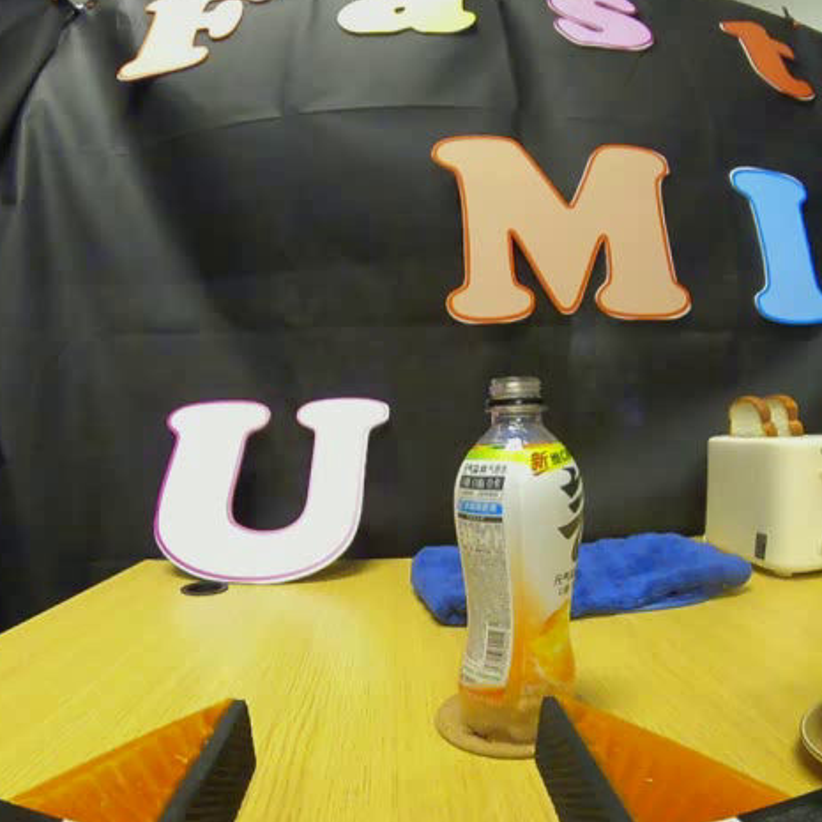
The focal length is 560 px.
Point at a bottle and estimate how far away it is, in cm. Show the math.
Pixel: (518, 487)
Opposite edges: (462, 560), (575, 560)
Span in the image = 575 - 462 = 113 px
Physical span ~ 5.4 cm
Depth = focal length * physical span / span in the image = 560 * 5.4 / 113 = 26.8 cm
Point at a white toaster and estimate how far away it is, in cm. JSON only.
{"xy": [778, 478], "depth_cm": 49.5}
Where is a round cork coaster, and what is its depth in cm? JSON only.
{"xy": [456, 734], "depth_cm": 26.8}
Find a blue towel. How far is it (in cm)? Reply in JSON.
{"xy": [653, 571], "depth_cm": 49.1}
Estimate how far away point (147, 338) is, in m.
0.717
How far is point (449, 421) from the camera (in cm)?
76.2
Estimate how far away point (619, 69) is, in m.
0.713
